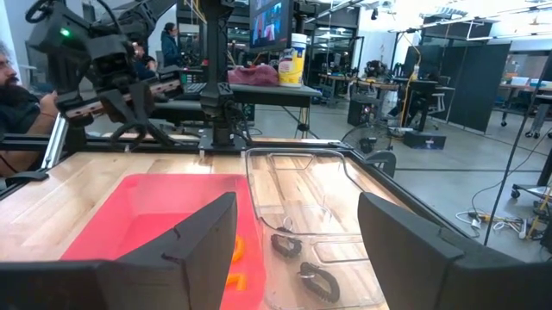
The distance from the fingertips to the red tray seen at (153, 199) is 39.3 centimetres.
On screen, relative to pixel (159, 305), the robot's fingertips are higher.
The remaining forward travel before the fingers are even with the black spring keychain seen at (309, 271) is 18.8 centimetres.
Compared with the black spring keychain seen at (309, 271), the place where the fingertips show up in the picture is higher.
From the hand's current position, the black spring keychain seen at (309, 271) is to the right.
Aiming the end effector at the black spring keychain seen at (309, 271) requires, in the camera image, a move down.
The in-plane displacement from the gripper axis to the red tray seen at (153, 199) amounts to 20.1 centimetres to the left and 16.4 centimetres down.
